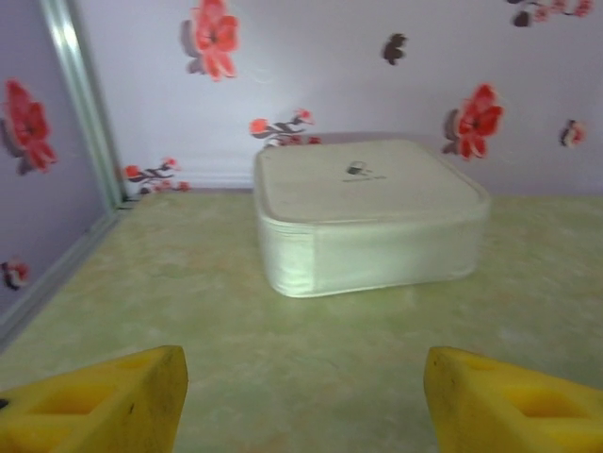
Q: Which one is deeper in the image, the point at (215,127) or the point at (462,283)?
A: The point at (215,127)
Q: Tell me how far into the scene the point at (459,51) sits, measured from the camera.
A: Approx. 0.533 m
Q: Where along the depth axis is the point at (545,287), counting from the camera?
A: Approx. 0.412 m
Q: The point at (469,143) — depth?
A: Approx. 0.599 m
Q: The point at (215,127) is how far from the point at (103,276)?
A: Approx. 0.295 m
Q: What's the camera's distance to the point at (176,258)?
A: Approx. 0.469 m
